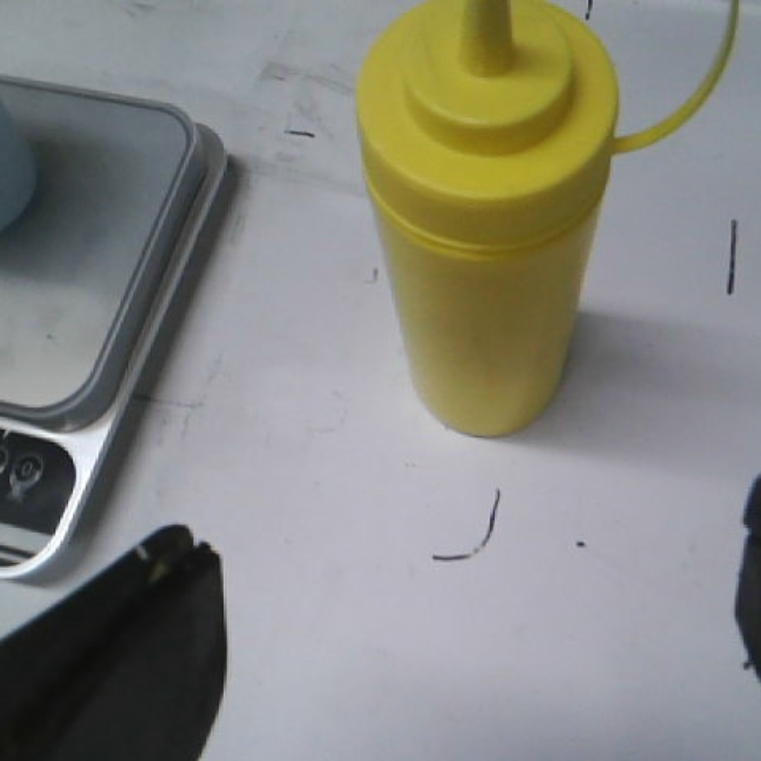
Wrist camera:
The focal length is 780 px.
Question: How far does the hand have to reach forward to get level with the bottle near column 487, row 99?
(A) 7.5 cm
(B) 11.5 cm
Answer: (A) 7.5 cm

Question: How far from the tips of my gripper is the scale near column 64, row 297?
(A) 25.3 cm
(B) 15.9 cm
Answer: (A) 25.3 cm

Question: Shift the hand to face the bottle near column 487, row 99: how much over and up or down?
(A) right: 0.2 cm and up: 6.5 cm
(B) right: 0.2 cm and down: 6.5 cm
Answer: (A) right: 0.2 cm and up: 6.5 cm

